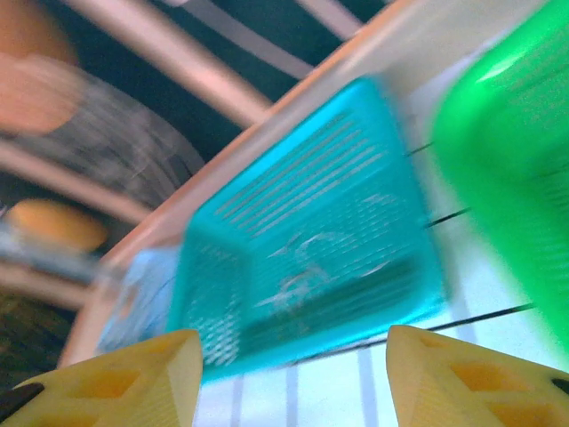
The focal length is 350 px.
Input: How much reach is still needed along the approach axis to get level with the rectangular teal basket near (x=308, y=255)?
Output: 0.32 m
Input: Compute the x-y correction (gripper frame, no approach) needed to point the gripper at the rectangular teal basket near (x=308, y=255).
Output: 0.03 m right, then 0.18 m down
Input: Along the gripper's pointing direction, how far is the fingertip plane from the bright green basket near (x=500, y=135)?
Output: 0.22 m
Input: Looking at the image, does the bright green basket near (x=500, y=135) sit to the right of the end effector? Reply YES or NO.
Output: YES
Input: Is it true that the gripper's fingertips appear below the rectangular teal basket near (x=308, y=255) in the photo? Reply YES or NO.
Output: YES
